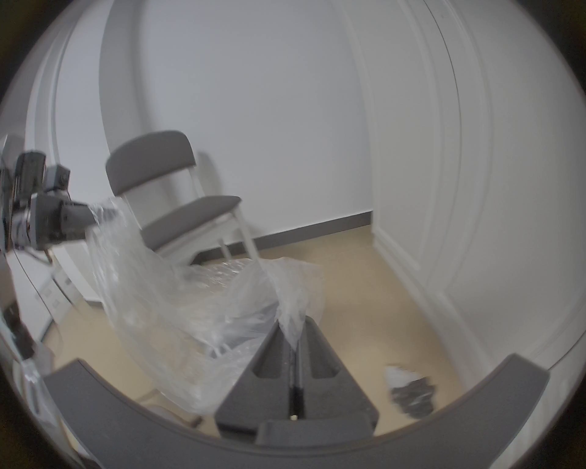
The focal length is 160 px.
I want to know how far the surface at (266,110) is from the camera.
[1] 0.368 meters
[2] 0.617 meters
2
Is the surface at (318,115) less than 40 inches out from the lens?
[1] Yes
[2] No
1
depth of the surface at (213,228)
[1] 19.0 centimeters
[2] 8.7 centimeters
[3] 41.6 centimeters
3
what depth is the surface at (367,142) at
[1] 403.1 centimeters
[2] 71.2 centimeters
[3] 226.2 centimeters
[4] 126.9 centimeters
2
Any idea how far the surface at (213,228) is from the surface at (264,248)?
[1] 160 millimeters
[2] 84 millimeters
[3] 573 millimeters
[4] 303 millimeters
3
